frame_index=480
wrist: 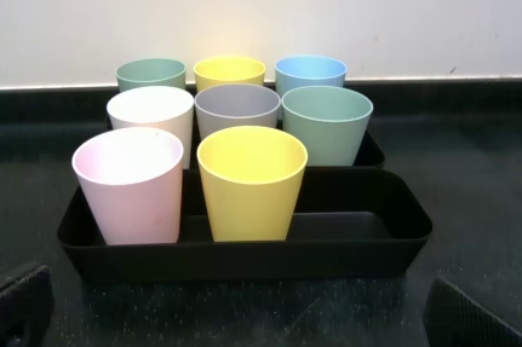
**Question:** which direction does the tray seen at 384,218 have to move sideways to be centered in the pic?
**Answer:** Left.

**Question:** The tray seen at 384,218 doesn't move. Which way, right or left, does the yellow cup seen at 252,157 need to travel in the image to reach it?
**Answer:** Right.

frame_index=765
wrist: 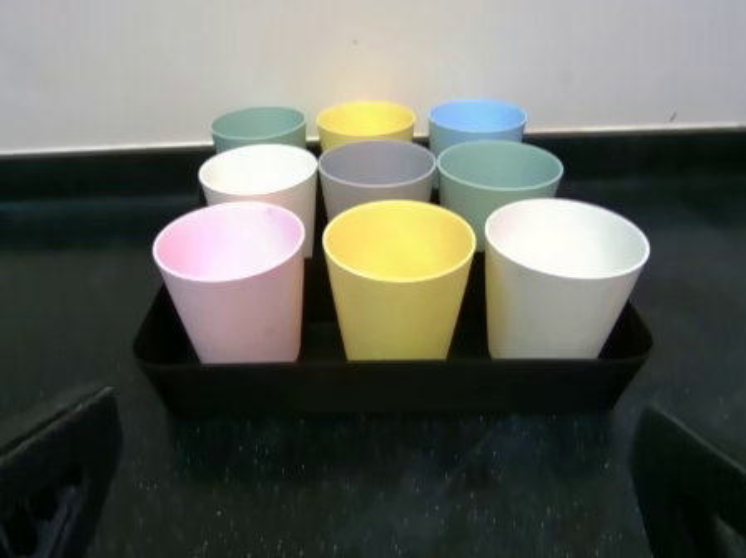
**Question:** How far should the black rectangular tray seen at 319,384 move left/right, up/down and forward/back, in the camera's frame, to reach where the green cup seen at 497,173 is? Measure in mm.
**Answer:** Right by 127 millimetres, up by 128 millimetres and forward by 131 millimetres.

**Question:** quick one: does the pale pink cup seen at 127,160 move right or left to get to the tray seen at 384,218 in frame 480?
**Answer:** Right.

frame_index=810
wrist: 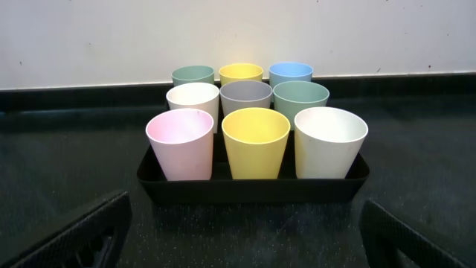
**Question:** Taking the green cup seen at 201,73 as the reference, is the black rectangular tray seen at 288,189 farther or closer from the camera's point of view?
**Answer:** Closer.

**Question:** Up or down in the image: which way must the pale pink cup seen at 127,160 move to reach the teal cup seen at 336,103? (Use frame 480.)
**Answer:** Up.

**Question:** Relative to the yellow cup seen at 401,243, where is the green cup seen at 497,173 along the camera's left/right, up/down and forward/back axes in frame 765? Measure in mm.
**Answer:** Right by 83 millimetres, up by 56 millimetres and forward by 101 millimetres.

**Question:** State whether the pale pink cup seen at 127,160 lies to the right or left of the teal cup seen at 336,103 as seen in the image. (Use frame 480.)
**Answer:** Left.

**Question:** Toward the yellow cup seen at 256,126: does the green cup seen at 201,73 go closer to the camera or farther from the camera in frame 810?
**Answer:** Closer.

